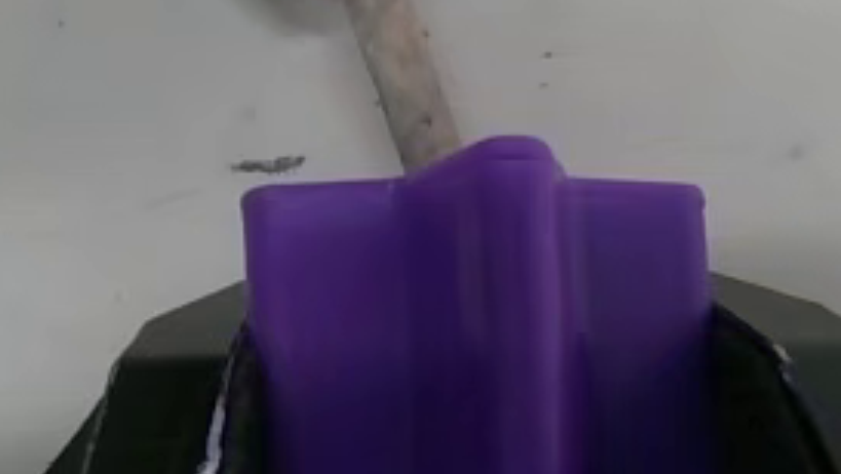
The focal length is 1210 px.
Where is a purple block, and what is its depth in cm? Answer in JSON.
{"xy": [482, 327], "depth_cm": 7.5}
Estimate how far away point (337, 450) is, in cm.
7.9
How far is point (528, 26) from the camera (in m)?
0.11
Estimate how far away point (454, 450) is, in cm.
7.6
